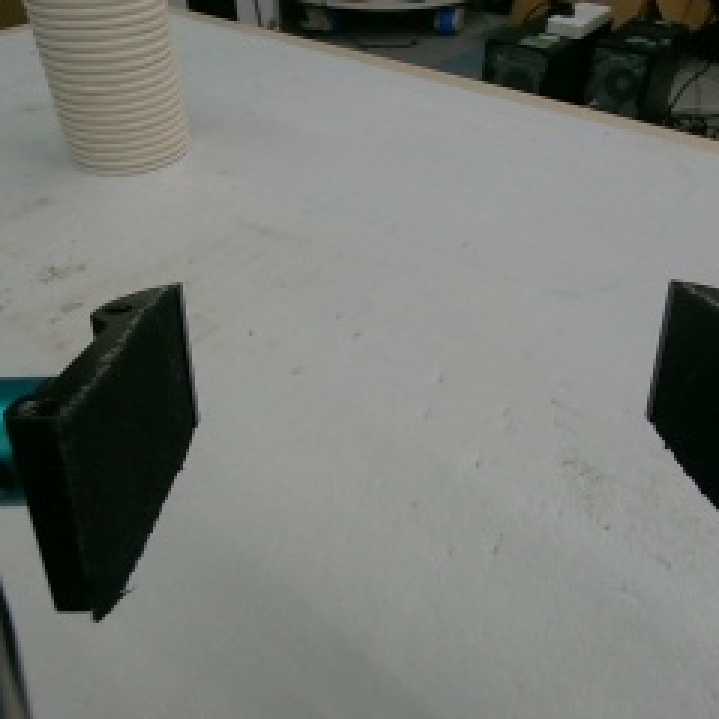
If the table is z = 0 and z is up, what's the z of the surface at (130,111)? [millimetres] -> about 34mm
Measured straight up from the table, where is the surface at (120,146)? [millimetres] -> about 16mm
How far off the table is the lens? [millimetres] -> about 174mm
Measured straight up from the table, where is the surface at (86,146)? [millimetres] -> about 15mm
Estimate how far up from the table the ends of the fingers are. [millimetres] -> about 94mm
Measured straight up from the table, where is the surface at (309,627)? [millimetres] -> about 0mm
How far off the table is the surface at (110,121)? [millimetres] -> about 30mm
